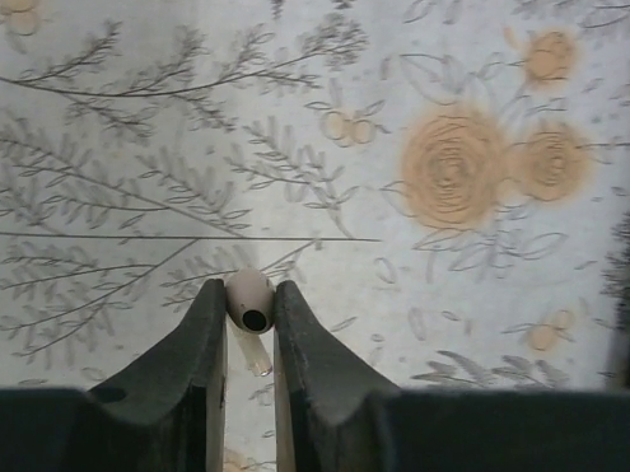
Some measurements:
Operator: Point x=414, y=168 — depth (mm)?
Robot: In camera coordinates, point x=414, y=168 has a depth of 199mm.
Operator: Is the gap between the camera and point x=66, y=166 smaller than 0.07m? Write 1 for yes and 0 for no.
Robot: 0
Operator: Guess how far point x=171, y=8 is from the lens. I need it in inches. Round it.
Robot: Point x=171, y=8 is at a depth of 6in.
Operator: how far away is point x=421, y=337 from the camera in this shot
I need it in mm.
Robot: In this image, the depth of point x=421, y=337 is roughly 209mm.
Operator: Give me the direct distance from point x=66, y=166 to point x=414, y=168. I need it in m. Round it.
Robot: As the crow flies, point x=66, y=166 to point x=414, y=168 is 0.12m.
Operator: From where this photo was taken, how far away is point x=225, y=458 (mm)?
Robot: Point x=225, y=458 has a depth from the camera of 191mm.
